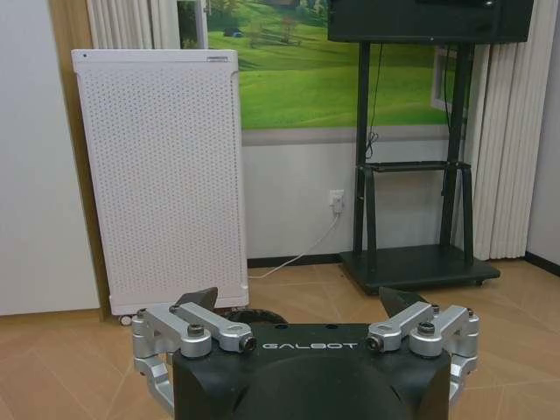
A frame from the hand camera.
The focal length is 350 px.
Say the depth of pixel <56, 206>. Measure in metres.
Answer: 1.28 m.
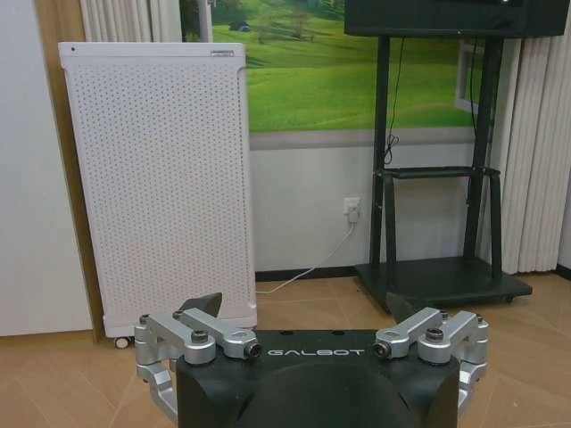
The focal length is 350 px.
Say the depth of pixel <309, 171>. Measure in metres.
Answer: 1.74 m.
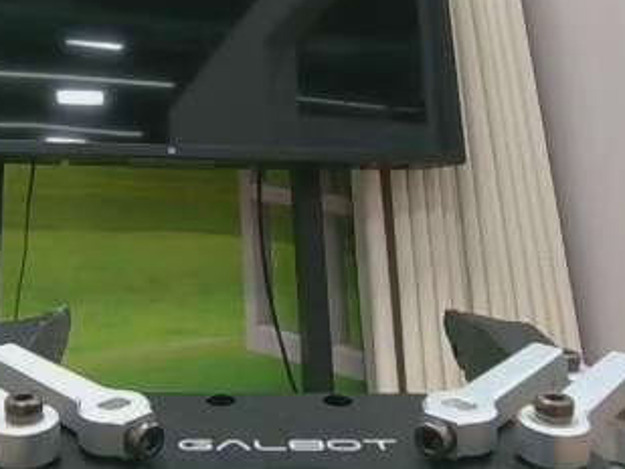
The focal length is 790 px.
Say the depth of pixel <478, 263>. Measure in metres.
Answer: 1.37 m.
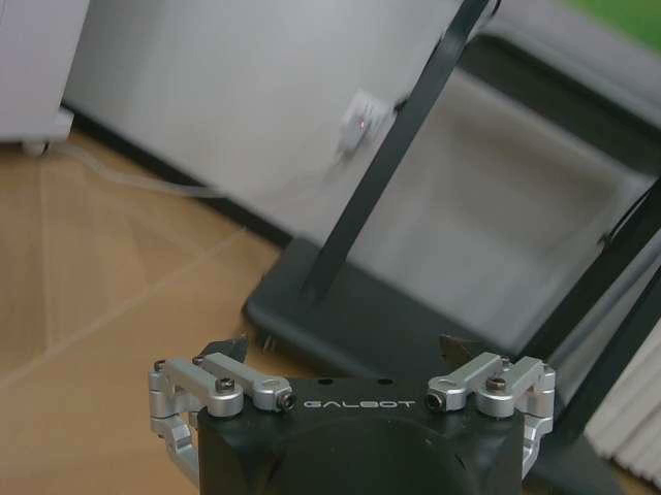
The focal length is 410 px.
Say the depth of pixel <320, 282>. Measure in metres.
Answer: 0.69 m.
